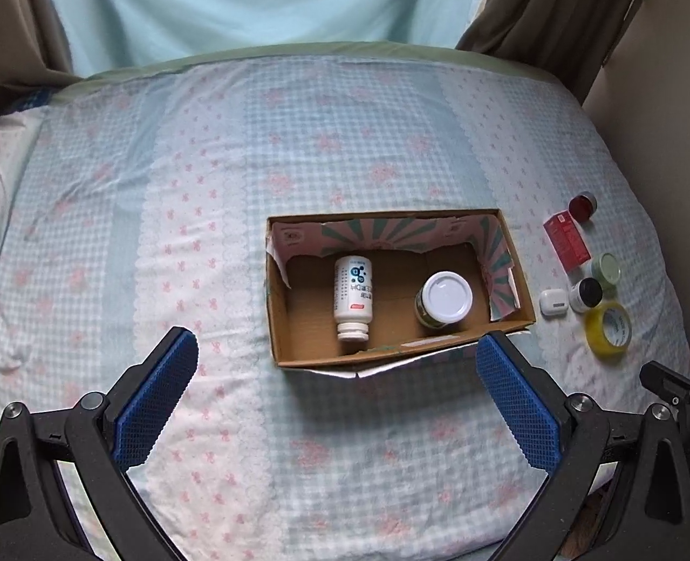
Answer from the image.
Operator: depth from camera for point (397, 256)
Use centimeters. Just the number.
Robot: 48.1
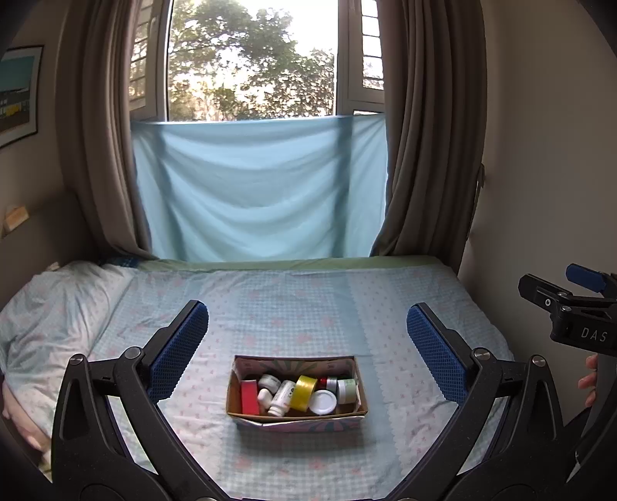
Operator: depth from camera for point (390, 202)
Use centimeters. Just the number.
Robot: 100.6
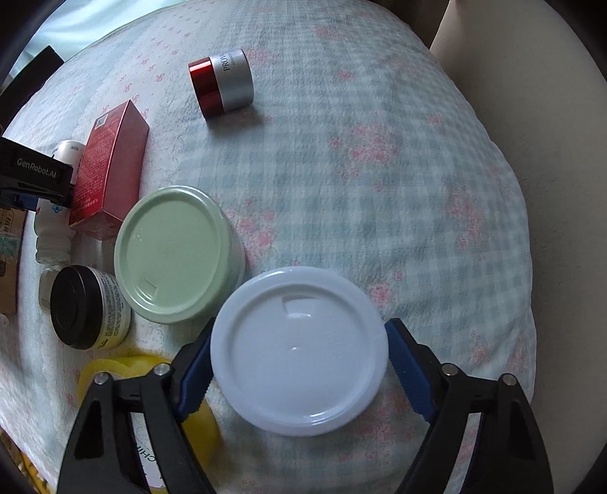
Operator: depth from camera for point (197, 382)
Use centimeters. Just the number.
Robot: 7.4
